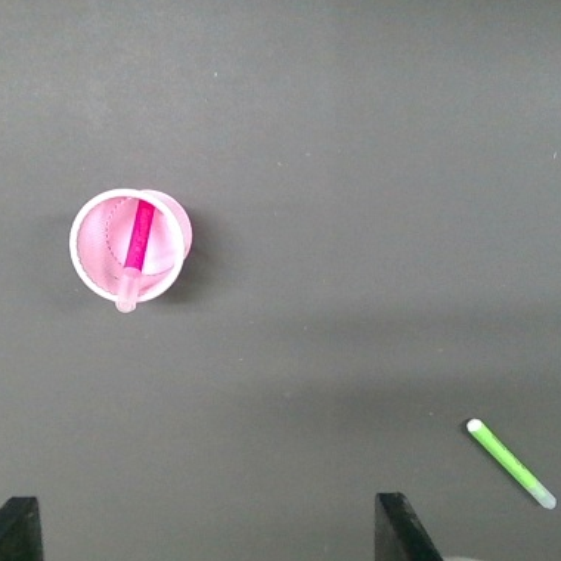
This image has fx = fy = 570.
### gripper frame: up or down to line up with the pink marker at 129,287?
The gripper should go up.

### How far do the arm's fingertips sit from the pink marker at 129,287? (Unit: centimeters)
31.2 centimeters, roughly.

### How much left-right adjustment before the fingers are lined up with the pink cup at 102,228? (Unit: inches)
Estimate: 4.7 inches left.

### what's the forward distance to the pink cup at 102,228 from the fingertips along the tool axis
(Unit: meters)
Looks like 0.359 meters.

